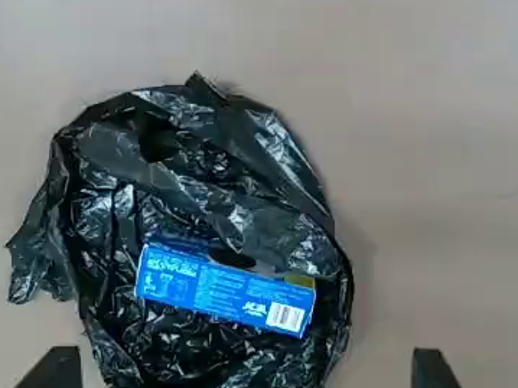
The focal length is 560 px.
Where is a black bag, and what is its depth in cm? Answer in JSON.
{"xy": [192, 160], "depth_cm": 50.7}
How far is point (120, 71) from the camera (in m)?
0.573
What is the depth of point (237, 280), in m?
0.554
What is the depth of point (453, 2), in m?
0.559
